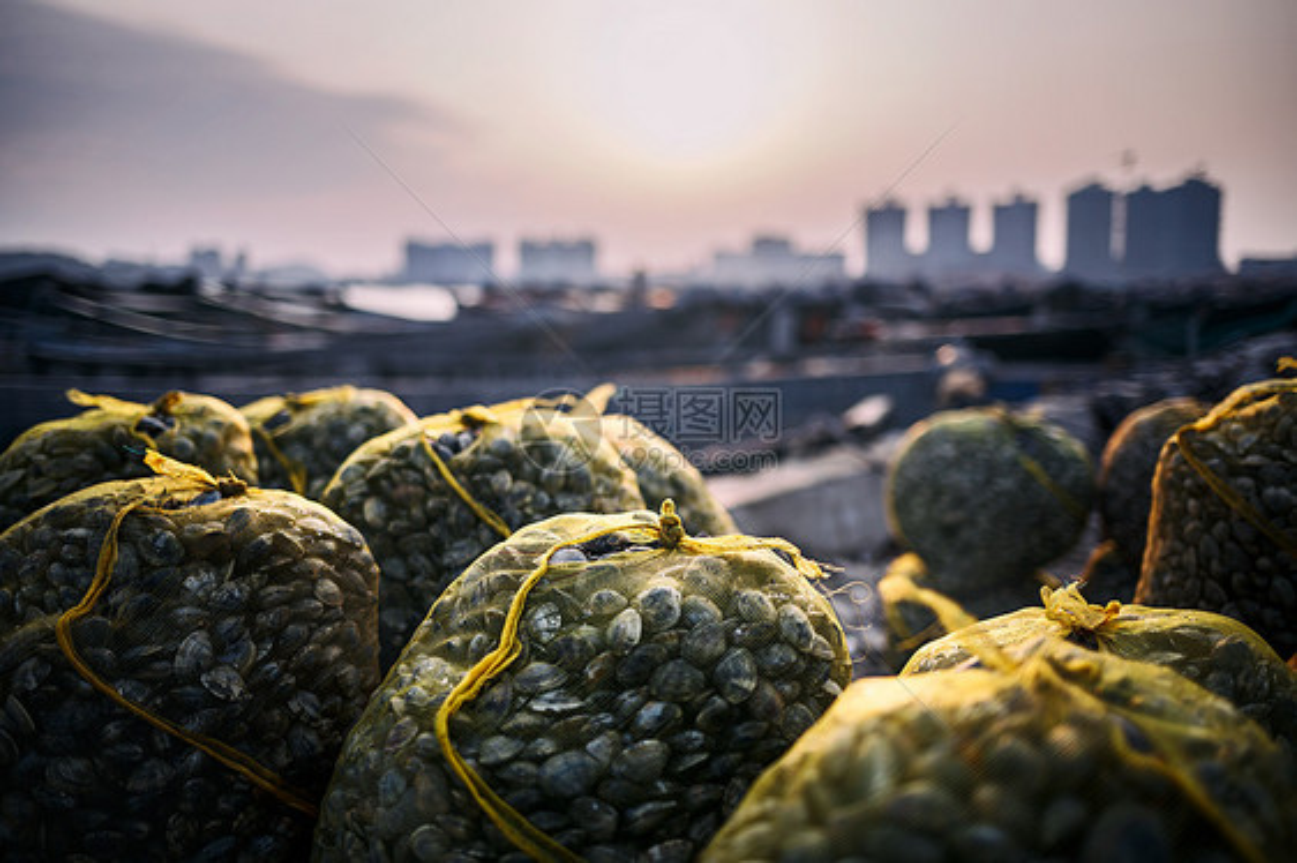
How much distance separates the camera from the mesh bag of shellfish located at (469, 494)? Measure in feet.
3.9
